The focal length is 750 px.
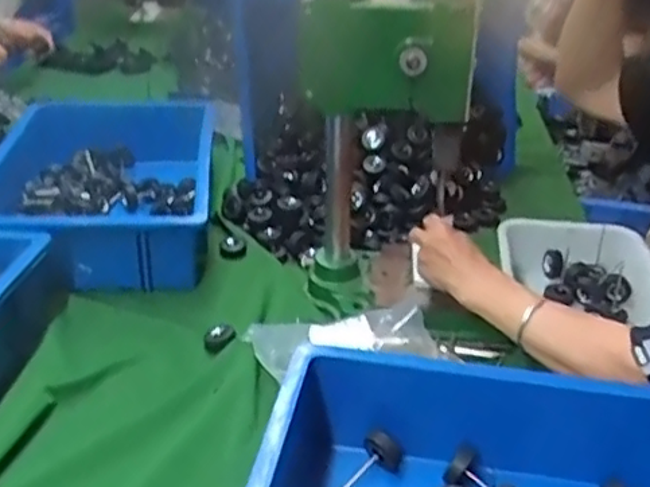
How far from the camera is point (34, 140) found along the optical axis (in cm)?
124.5

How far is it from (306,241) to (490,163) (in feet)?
1.45

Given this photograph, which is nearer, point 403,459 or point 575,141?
point 403,459

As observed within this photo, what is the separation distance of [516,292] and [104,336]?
1.565 feet

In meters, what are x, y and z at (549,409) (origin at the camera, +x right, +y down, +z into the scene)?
(0.198, 0.147, 0.662)

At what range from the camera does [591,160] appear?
1364mm

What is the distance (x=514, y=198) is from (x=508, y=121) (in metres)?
0.14

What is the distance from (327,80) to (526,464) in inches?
17.66

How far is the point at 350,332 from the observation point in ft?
2.49

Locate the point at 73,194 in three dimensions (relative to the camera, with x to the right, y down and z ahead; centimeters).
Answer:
(-38.5, -7.5, 113.9)

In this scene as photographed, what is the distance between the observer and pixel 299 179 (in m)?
1.17

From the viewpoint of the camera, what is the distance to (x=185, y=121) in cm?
130.9

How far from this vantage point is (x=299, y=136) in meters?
1.24

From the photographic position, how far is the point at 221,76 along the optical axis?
5.397 feet

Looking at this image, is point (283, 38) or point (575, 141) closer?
point (283, 38)

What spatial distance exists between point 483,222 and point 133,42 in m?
1.32

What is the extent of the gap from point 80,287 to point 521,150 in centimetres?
78.1

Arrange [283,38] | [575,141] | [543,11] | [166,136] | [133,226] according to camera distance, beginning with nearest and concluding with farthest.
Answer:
1. [133,226]
2. [283,38]
3. [166,136]
4. [575,141]
5. [543,11]

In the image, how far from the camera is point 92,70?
6.033ft

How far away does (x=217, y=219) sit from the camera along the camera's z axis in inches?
44.48

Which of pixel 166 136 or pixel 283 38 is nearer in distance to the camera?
pixel 283 38

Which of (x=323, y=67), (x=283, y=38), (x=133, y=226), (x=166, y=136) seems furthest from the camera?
(x=166, y=136)

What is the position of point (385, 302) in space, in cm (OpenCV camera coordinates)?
(7.3, 7.1, 90.2)
